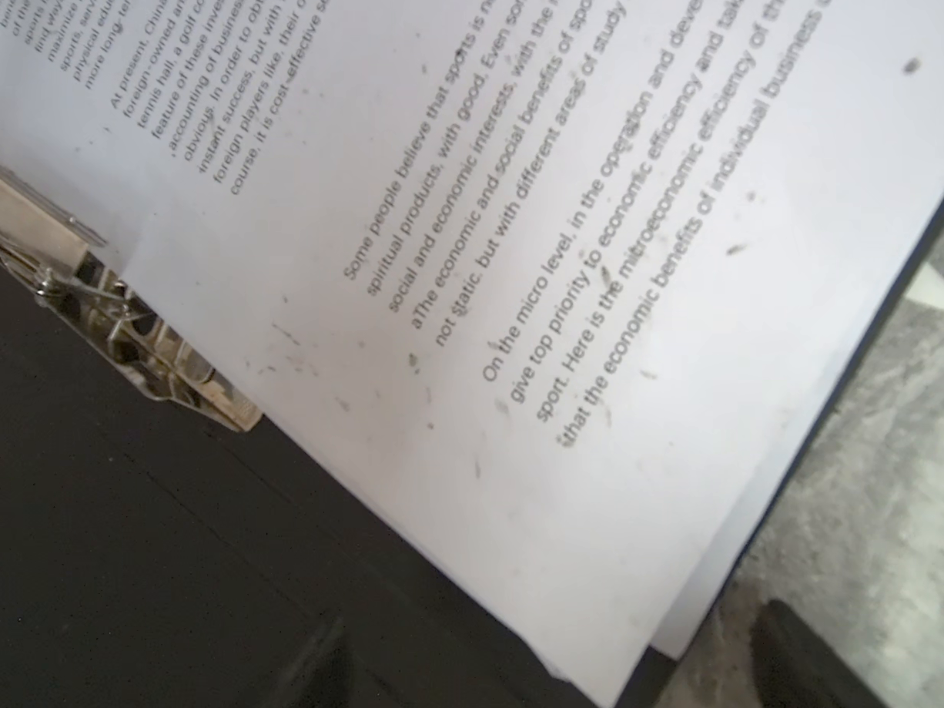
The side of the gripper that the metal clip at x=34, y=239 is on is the left.
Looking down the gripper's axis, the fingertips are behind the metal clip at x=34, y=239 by 1.9 in.
